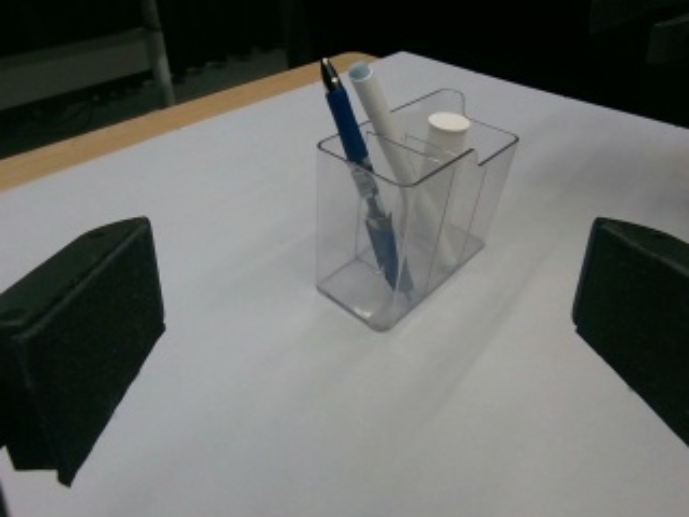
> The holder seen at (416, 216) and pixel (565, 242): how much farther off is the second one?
128 mm
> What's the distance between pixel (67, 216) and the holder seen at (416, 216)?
280 mm
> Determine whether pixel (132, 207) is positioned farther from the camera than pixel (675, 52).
yes
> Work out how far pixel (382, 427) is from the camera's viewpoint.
235 mm
